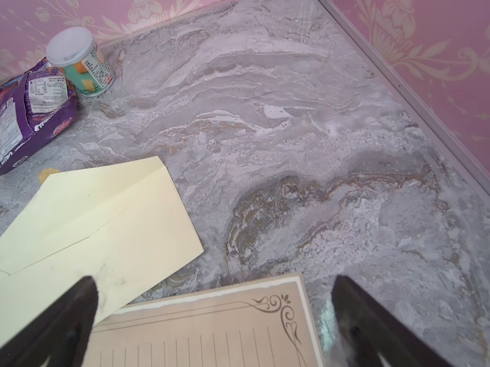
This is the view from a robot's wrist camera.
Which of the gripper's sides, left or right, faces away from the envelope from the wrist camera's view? right
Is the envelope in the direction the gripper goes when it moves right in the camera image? no
